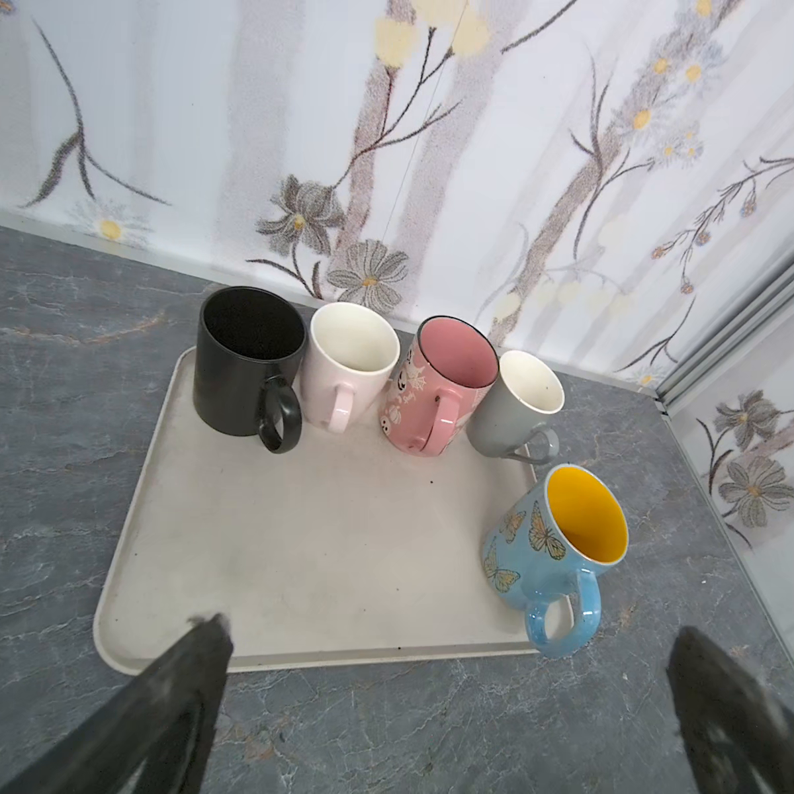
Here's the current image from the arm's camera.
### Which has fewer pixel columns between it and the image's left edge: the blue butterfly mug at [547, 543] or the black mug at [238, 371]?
The black mug

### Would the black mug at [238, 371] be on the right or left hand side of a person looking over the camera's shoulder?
Left

